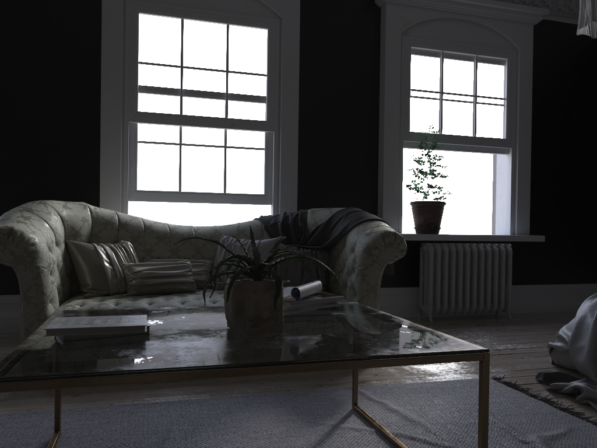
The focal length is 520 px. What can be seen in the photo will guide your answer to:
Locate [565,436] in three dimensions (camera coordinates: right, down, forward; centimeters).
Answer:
(123, 93, 238)

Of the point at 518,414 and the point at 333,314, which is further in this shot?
the point at 518,414

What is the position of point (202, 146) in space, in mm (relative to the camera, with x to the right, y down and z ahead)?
(-929, -843, 4977)

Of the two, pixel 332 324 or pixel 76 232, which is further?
pixel 76 232

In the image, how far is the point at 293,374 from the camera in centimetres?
336

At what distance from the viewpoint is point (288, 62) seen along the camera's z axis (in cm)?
510

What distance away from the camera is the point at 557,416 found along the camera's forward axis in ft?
8.64

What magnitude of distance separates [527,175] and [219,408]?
4.69 metres

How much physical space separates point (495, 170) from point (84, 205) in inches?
184

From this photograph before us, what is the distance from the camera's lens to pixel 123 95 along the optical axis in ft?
15.5

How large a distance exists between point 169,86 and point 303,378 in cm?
304

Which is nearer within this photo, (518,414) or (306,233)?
(518,414)

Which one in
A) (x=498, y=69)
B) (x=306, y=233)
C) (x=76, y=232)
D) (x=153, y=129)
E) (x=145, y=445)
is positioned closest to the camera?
(x=145, y=445)

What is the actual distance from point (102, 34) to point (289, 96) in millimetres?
1783

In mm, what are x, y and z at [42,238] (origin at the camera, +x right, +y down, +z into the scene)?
(-1619, 29, 3273)

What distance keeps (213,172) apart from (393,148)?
6.21 ft

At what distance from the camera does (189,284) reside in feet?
12.7

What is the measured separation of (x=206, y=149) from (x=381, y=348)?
373cm

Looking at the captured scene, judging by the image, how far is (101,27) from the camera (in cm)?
461

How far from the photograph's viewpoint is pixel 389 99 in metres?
5.41

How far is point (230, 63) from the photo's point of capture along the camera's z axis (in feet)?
16.4

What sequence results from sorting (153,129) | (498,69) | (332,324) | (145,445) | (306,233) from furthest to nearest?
1. (498,69)
2. (153,129)
3. (306,233)
4. (145,445)
5. (332,324)

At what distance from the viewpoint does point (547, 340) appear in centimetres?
451
